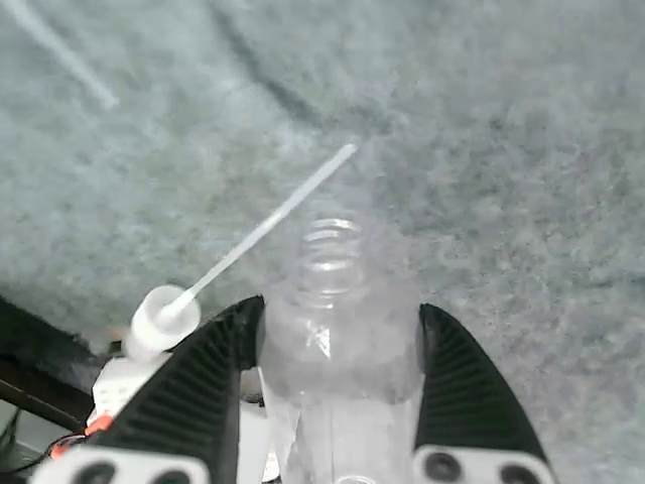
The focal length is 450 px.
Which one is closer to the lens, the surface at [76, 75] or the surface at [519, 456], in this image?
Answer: The surface at [519, 456] is nearer the lens.
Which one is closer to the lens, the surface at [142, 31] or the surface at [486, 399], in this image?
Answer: The surface at [486, 399] is nearer the lens.
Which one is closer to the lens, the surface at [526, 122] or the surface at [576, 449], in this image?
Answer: The surface at [526, 122] is nearer the lens.
